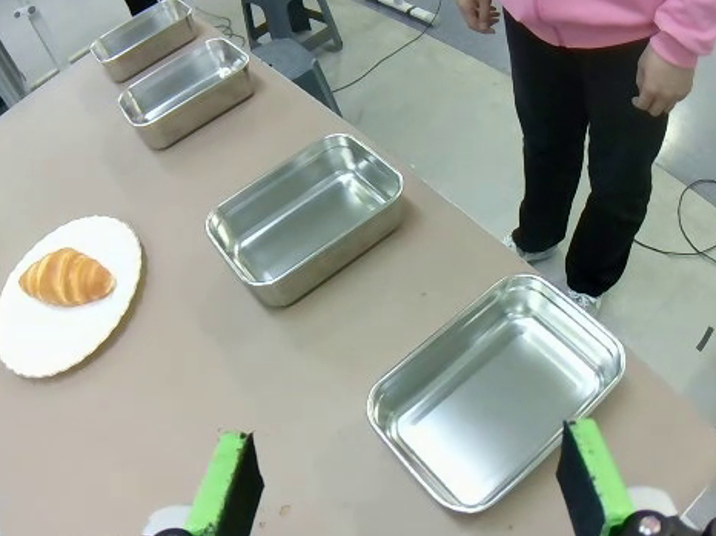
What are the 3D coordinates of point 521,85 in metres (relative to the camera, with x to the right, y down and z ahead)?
(0.335, -0.381, 1.070)

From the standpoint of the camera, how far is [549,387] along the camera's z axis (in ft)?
1.44

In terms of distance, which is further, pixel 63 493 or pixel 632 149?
pixel 632 149

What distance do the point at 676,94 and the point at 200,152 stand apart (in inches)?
27.59

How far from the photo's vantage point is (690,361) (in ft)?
4.19

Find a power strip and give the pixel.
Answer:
[403,3]

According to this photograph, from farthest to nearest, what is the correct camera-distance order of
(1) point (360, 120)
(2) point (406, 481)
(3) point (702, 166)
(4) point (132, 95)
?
(1) point (360, 120) → (3) point (702, 166) → (4) point (132, 95) → (2) point (406, 481)

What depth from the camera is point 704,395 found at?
1.21 metres

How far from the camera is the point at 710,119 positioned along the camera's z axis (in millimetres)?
1752

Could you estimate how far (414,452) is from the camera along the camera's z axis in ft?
1.40

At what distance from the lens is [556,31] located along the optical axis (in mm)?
781

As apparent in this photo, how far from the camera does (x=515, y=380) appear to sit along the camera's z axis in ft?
1.47

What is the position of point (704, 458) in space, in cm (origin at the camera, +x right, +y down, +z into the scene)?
(28.3, 15.5, 37.1)

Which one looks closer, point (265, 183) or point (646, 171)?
point (265, 183)

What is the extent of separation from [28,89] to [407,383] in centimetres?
315.6

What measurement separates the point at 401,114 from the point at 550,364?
180.0 centimetres

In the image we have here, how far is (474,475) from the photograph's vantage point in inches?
16.10

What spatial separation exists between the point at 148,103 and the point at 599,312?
123.1cm
